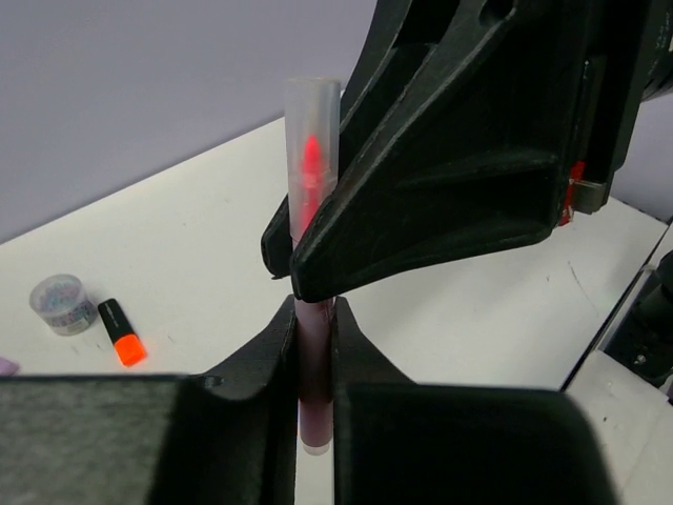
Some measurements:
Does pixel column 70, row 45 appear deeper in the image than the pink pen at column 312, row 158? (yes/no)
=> Yes.
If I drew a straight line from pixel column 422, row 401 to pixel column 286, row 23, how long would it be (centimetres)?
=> ~85.6 centimetres
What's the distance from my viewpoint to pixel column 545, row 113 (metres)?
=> That's 0.105 metres.
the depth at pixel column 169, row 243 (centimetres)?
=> That's 62.8 centimetres.
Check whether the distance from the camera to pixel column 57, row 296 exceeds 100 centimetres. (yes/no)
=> No.
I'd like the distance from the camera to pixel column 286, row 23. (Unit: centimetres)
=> 75.9 centimetres or so.
